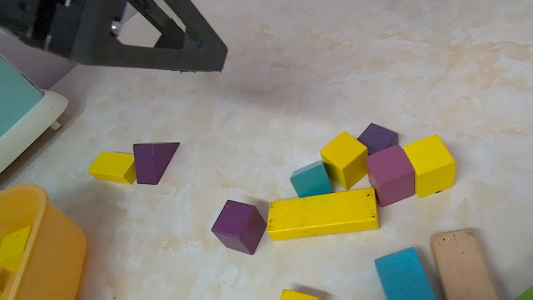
Q: Width across the small yellow block at (431, 159), please. [mm] Format: JSON
A: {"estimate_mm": 29}
Q: Between the small yellow block at (431, 159) and the purple block at (238, 227), how far is it in mm? Format: JSON
A: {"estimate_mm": 158}
